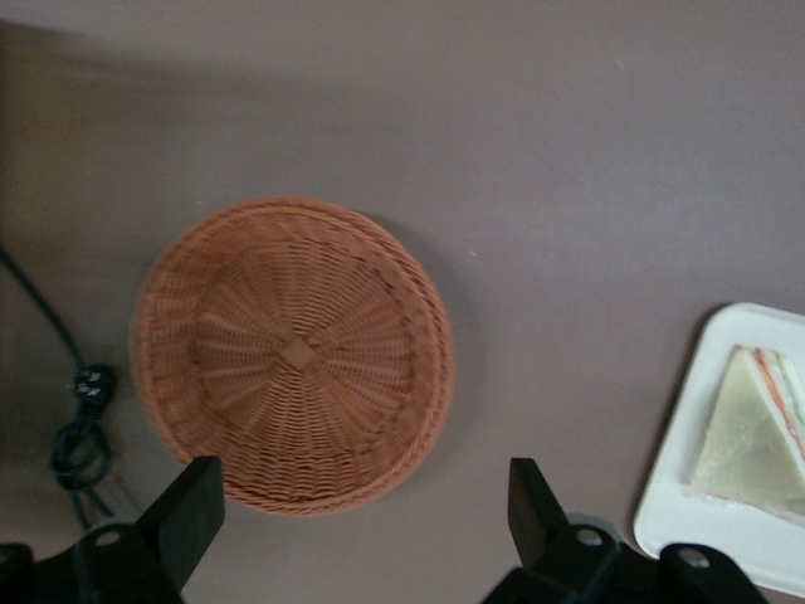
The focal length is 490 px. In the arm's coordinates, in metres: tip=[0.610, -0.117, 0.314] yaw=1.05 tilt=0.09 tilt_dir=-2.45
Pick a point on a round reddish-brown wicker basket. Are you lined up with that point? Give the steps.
Round reddish-brown wicker basket: at (292, 334)
Going straight down, the gripper lands at: (417, 325)
Offset right in the picture ~ -0.123 m
Offset up in the picture ~ -0.013 m
Picture right, in the arm's axes = (cos(yaw), sin(yaw)) = (cos(1.05), sin(1.05)) = (0.498, 0.867)
Picture up, in the arm's axes = (-sin(yaw), cos(yaw)) = (-0.867, 0.498)
Move = offset right * picture right + offset up * picture up = -0.123 * (0.498, 0.867) + (-0.013) * (-0.867, 0.498) = (-0.050, -0.113) m
New position = tip + move = (0.610, -0.117) + (-0.050, -0.113) = (0.560, -0.230) m
Length of the move = sqrt((-0.050)**2 + (-0.113)**2) = 0.124 m
Lined up (within 0.02 m)? 0.124 >= 0.02, so no
